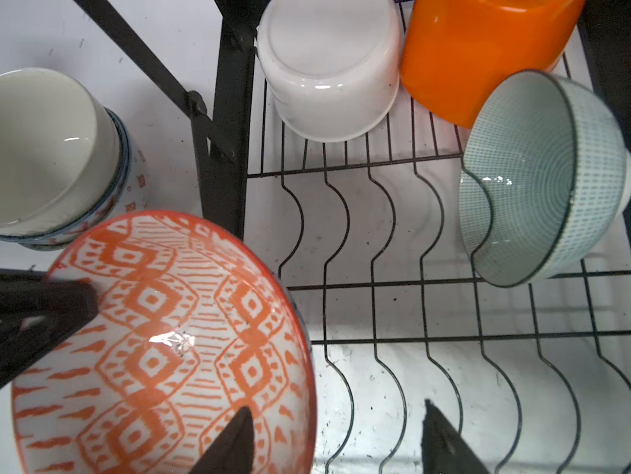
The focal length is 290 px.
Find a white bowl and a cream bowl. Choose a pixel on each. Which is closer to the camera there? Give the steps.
White bowl: at (331, 72), depth ≈ 19.3 cm
Cream bowl: at (16, 152), depth ≈ 22.2 cm
Compare the depths: 19.3 < 22.2
Closer: white bowl
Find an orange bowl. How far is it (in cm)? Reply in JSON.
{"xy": [477, 55], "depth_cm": 18.0}
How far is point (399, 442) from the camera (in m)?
0.203
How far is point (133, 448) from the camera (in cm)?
12.9
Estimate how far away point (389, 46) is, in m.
0.193
